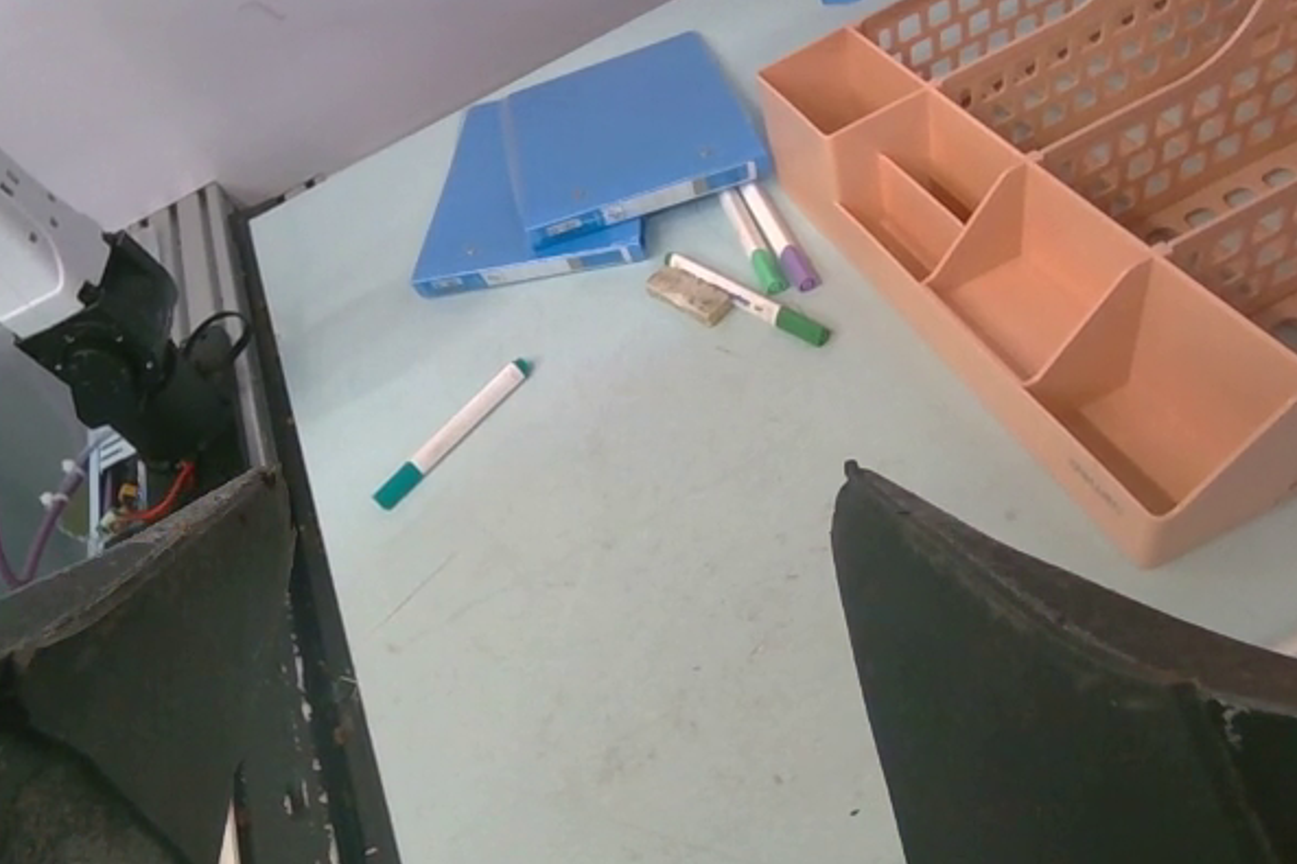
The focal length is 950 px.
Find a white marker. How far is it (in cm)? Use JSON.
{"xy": [482, 405], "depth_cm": 57.3}
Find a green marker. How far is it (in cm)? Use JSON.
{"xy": [751, 237], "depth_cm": 58.6}
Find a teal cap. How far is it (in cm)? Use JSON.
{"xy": [390, 493], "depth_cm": 55.4}
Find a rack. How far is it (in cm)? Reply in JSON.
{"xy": [1151, 193], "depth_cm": 49.6}
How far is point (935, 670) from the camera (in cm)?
10.8
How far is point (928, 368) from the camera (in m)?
0.499
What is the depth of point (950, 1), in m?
0.565
